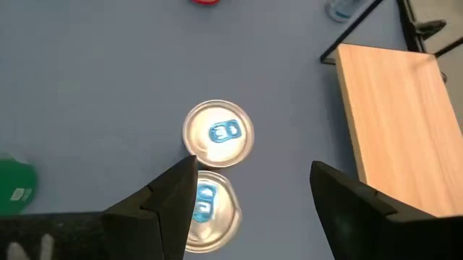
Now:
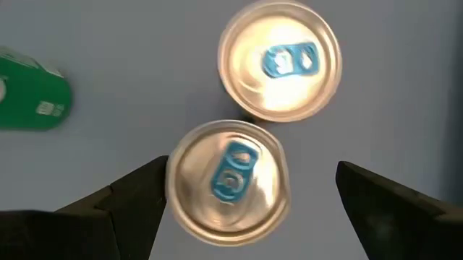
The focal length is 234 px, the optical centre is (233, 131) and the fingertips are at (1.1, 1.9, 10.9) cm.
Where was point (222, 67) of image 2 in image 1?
[185, 139]
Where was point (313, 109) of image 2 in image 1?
[241, 157]
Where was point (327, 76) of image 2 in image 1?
[246, 137]
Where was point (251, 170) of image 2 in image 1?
[213, 199]
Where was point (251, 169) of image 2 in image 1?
[213, 198]
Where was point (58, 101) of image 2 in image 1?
[28, 185]
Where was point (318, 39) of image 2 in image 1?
[238, 117]
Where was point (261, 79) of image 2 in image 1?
[209, 143]
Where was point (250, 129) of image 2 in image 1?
[208, 175]
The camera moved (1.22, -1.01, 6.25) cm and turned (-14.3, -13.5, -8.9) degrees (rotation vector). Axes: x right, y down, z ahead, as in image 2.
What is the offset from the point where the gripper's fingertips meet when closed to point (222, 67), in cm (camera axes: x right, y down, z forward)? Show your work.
Same point in image 1: (185, 139)
Lens distortion: small
Without the rotation = (185, 139) rotated by (14.3, 13.5, 8.9) degrees = (244, 77)
Disparity in x = 244 − 222 = 22 px
Pixels from centre = 244 − 233 = 11 px
Depth = (focal length × move right − pixels from centre × move ahead) / disparity = (234 × 1.22 − 11 × 6.25) / 22 = (285.48 − 68.75) / 22 = 216.73 / 22 = 9.9 cm
Right of the camera = (x − centre x) × depth / focal length = (222 − 233) × 9.9 / 234 = -0.5 cm
Down from the camera = (y − centre y) × depth / focal length = (67 − 131) × 9.9 / 234 = -2.7 cm
From the fingertips = (right, down, depth) − fingertips = (-0.5, -2.7, 9.9) − (1.1, 1.9, 10.9) = (-1.6, -4.6, -1.0) cm
Would the fingertips close on that exact spot? no
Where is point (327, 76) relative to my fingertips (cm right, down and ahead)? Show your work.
Same point in image 1: (246, 137)
Lens distortion: small
Without the rotation = (246, 137) rotated by (14.3, 13.5, 8.9) degrees = (308, 83)
Disparity in x = 308 − 327 = -19 px
Pixels from centre = 308 − 233 = 75 px
Depth = (focal length × move right − pixels from centre × move ahead) / disparity = (234 × 1.22 − 75 × 6.25) / (-19) = (285.48 − 468.75) / (-19) = -183.27 / (-19) = 9.6 cm
Right of the camera = (x − centre x) × depth / focal length = (327 − 233) × 9.6 / 234 = 3.9 cm
Down from the camera = (y − centre y) × depth / focal length = (76 − 131) × 9.6 / 234 = -2.3 cm
From the fingertips = (right, down, depth) − fingertips = (3.9, -2.3, 9.6) − (1.1, 1.9, 10.9) = (2.8, -4.2, -1.3) cm
Would the fingertips close on that exact spot? no
